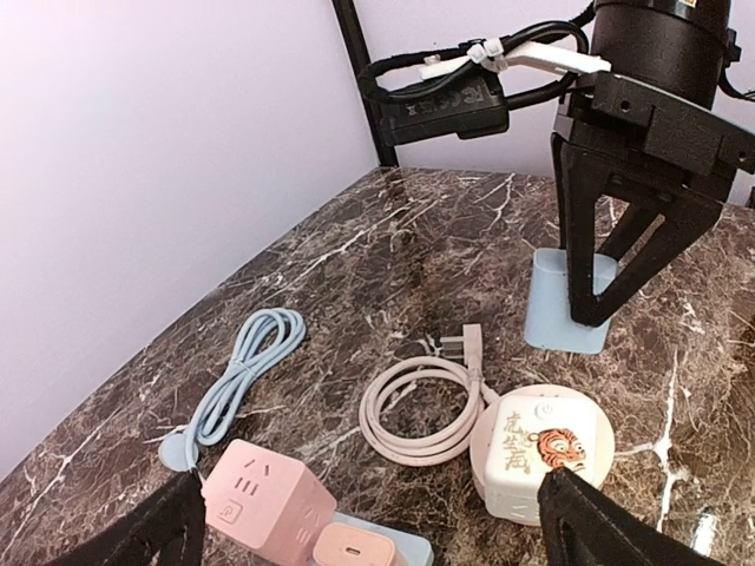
- the pink charger at (266,501) distance along gripper axis: 6.9 cm
- the pink charger at (266,501) in-plane gripper correction: 5.9 cm to the left and 10.3 cm down
